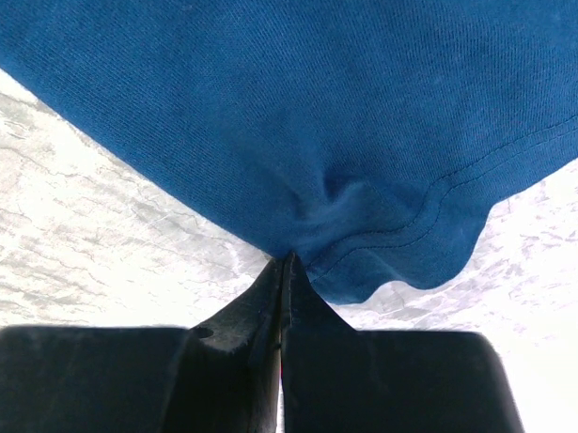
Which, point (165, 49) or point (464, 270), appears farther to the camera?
point (464, 270)

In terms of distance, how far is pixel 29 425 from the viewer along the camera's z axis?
0.097 ft

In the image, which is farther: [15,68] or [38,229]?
[38,229]

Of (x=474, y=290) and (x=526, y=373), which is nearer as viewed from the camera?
(x=474, y=290)

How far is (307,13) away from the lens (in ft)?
0.279

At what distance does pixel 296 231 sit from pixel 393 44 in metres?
0.068

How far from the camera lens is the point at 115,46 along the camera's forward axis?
0.083 metres

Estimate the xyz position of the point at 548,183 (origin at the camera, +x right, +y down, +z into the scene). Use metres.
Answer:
(0.102, -0.013, 0.142)

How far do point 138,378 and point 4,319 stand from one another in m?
0.158

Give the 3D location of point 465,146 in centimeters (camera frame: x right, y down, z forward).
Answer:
(5.9, -2.3, 12.1)

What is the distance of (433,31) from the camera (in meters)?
0.092

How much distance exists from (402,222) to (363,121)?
47 mm

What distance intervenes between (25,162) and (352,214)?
10.2 centimetres

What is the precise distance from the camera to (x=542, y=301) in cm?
22.0

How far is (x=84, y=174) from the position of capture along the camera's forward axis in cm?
10.7

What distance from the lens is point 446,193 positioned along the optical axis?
5.31 inches

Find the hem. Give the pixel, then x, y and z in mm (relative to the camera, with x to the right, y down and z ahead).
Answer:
(366, 229), at (30, 5, 142)

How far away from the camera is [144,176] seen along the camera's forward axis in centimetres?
11.1
